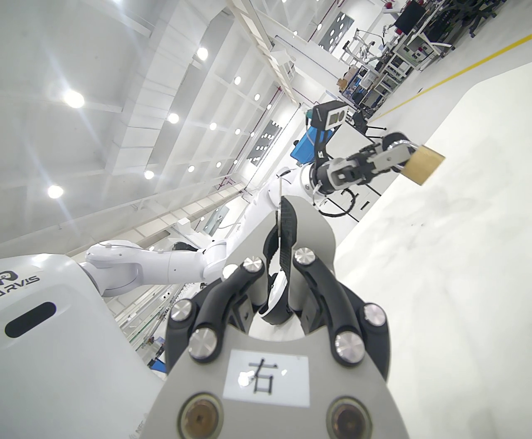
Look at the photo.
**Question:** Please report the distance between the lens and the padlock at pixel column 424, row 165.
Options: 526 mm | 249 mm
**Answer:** 249 mm

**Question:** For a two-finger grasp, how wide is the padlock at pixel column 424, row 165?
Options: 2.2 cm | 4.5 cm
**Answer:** 4.5 cm

